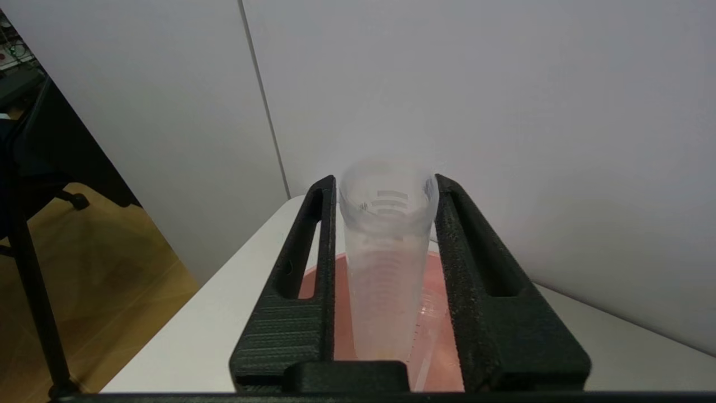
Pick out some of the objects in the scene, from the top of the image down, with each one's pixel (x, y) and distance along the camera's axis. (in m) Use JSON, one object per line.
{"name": "black office chair", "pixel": [49, 148], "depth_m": 0.751}
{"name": "pink plate", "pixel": [444, 374], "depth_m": 0.218}

